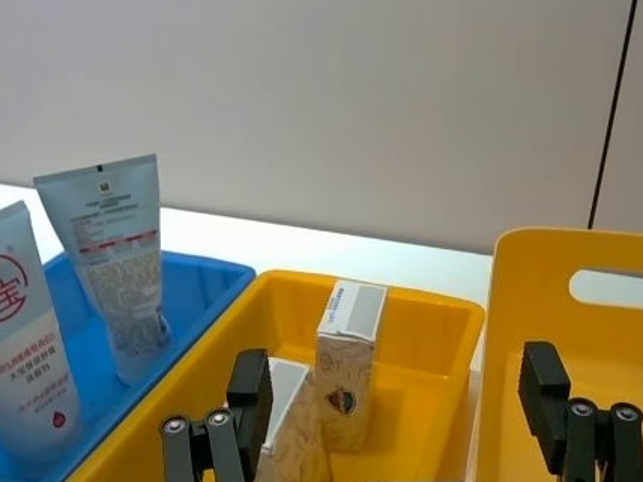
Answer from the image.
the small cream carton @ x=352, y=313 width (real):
0.03 meters
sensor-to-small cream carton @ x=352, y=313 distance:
0.37 meters
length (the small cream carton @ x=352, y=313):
0.11 meters
